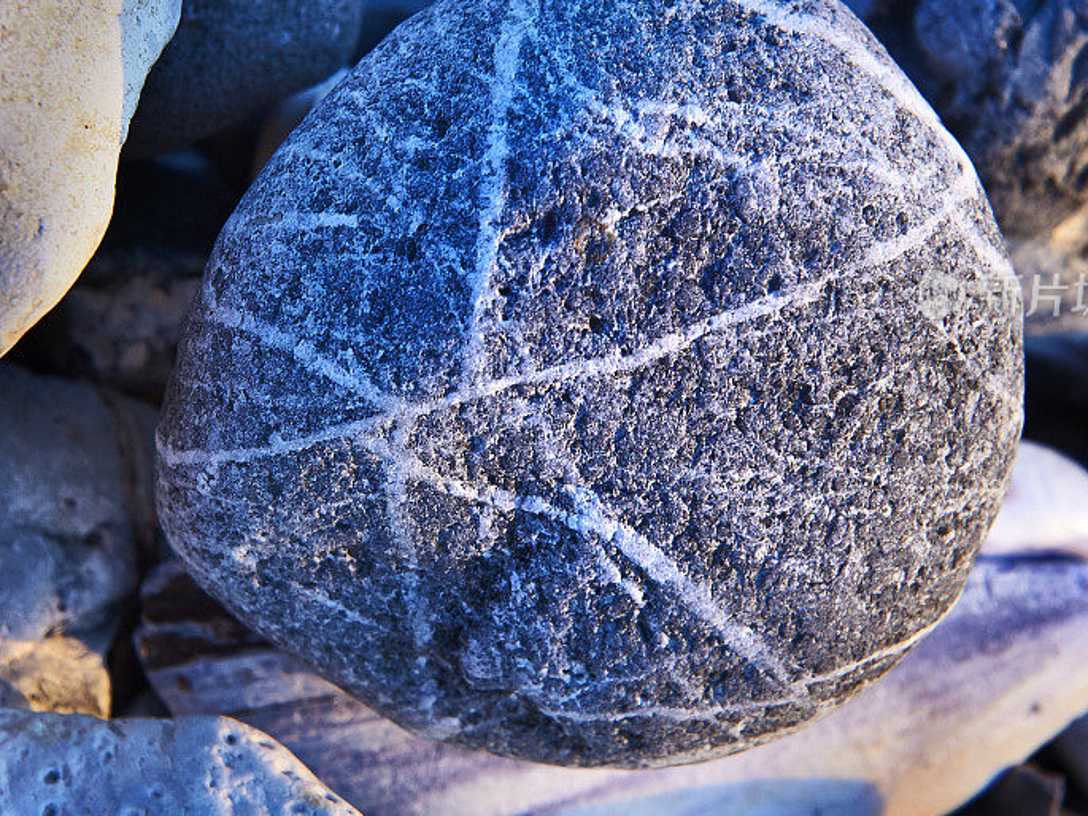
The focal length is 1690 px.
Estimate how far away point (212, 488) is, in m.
0.119
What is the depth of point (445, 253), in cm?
11.3
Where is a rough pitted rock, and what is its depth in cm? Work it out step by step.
Pixel: (604, 365)
Endpoints: (216, 594), (960, 150)
Apparent size = sqrt((960 - 216)^2 + (594 - 150)^2) = 866 px
True size: about 6.0 cm
Depth = focal length * true size / apparent size = 1690 * 6.0 / 866 = 11.7 cm
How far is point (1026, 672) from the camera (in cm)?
15.1
